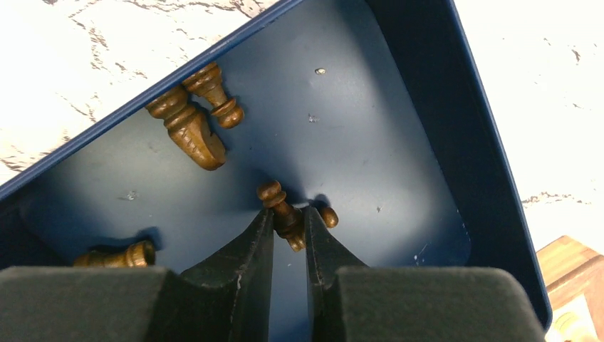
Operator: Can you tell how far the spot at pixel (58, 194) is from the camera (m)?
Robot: about 0.137 m
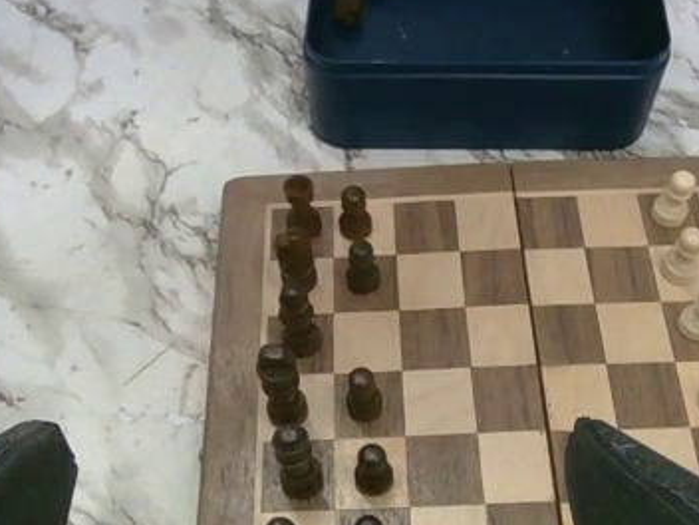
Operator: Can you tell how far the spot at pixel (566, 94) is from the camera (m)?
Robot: about 0.437 m
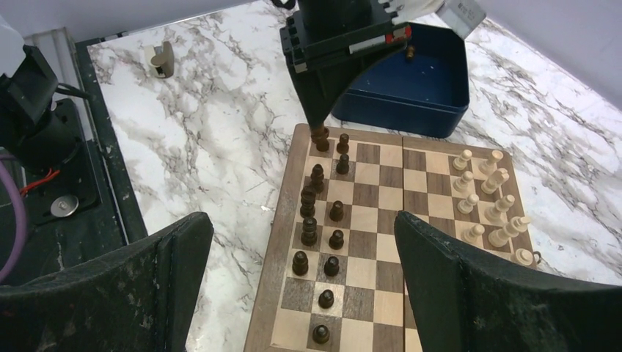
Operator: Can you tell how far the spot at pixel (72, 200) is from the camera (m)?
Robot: about 0.378 m
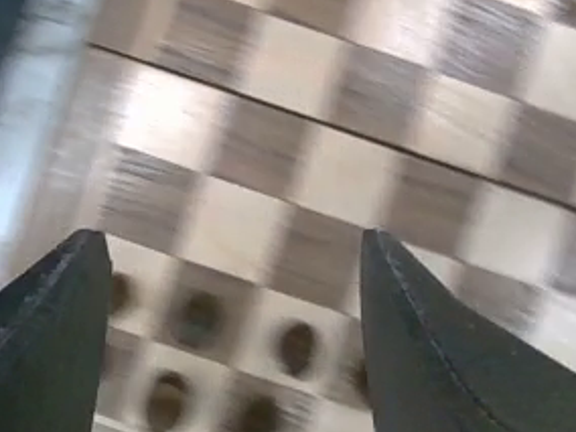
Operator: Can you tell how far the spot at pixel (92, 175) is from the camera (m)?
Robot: about 0.296 m
